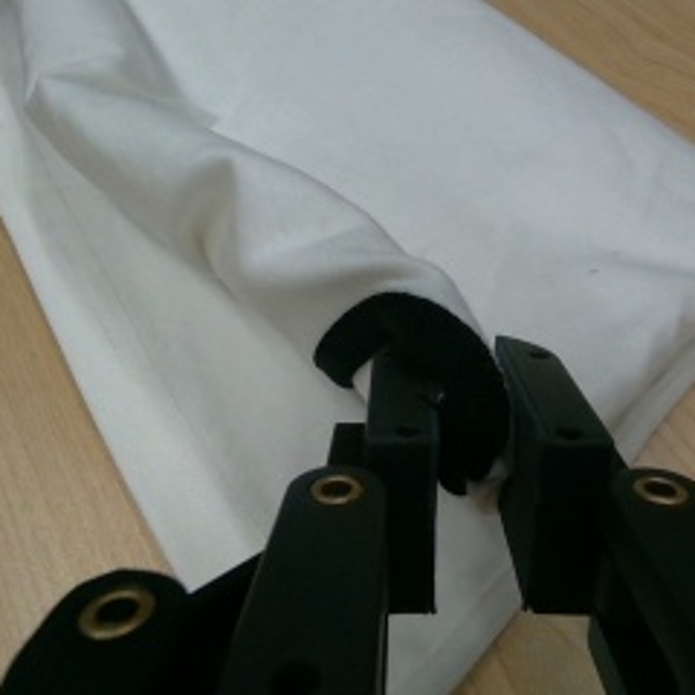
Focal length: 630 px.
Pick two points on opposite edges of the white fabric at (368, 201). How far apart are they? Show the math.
True span ≈ 19.6 cm
Opposite edges: (42, 298), (650, 119)
Apparent span = √((650 − 42)² + (298 − 119)²) = 634 px
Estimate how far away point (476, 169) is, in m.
0.191
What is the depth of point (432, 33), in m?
0.228
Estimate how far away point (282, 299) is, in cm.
13.4
